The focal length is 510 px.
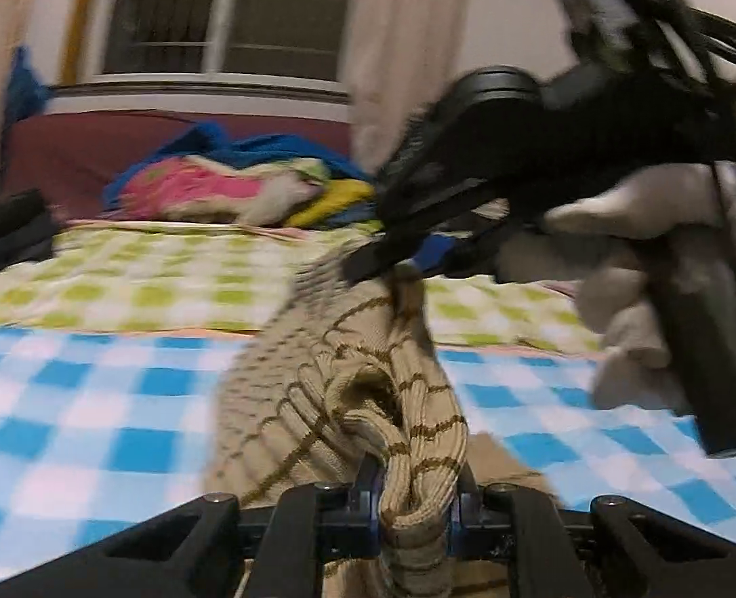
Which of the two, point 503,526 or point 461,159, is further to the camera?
point 461,159

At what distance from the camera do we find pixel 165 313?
1.981 ft

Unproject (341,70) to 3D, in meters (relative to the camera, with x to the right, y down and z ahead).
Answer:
(-0.149, -1.116, 2.296)

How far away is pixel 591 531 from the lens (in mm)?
84

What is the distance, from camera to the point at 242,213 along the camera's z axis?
1.611 m

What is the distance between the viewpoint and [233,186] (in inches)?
66.32

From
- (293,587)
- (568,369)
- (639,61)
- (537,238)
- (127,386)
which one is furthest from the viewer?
(568,369)

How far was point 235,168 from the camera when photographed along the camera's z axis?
1.827 metres

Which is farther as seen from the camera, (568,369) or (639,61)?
(568,369)

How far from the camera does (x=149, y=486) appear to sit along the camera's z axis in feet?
0.991

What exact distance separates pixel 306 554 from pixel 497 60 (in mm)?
2494

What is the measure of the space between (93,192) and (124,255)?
50.49 inches

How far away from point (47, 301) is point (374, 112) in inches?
68.17

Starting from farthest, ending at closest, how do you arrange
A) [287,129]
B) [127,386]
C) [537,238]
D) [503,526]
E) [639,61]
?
1. [287,129]
2. [127,386]
3. [537,238]
4. [639,61]
5. [503,526]

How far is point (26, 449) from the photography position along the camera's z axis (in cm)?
30.6

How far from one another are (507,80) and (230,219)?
5.248ft

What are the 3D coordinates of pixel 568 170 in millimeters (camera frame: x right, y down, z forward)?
(64, -43, 152)

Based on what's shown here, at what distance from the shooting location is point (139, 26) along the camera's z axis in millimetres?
2090

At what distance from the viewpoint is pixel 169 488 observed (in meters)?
0.304

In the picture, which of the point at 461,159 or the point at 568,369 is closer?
the point at 461,159

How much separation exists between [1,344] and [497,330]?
644 millimetres

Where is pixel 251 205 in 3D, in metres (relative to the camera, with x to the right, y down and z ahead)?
(-0.388, -0.314, 1.634)

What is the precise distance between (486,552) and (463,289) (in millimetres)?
783
